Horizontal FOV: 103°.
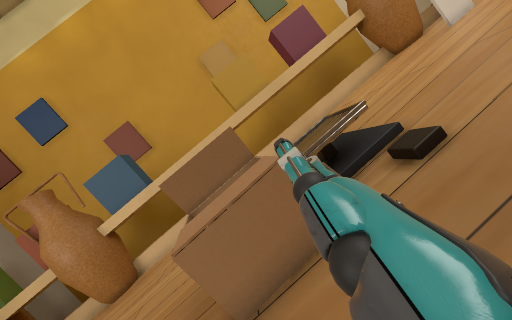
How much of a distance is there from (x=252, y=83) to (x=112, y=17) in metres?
1.240

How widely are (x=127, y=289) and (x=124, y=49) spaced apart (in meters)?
1.520

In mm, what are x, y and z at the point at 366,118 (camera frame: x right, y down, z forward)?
(291, -109, 535)

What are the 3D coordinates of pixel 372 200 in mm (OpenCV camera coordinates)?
(35, 12, 62)

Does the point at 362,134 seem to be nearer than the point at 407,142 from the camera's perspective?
No

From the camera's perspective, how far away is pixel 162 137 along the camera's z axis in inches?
58.65

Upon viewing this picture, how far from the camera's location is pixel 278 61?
1554mm

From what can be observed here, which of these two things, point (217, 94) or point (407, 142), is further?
point (217, 94)

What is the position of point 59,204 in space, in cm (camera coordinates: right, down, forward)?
(-92.4, 20.9, 95.5)

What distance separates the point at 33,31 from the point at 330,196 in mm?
2252

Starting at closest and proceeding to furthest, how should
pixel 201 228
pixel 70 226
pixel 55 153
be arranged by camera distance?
pixel 201 228, pixel 70 226, pixel 55 153

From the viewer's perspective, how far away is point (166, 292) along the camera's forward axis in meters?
0.510

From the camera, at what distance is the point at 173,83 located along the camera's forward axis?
148.7 centimetres

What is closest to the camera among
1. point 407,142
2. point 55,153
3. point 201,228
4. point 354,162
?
point 201,228

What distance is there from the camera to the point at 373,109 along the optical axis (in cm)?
55.8

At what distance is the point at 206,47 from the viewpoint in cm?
150.2

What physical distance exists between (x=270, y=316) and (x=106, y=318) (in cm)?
90.3

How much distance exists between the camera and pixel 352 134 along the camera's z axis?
1.459 feet

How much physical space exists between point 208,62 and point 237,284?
1.564 metres

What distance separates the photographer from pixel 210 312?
0.292 m

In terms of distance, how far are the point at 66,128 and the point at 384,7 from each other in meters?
2.069

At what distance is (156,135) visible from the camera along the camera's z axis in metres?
1.485

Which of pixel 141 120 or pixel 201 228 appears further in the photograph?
pixel 141 120
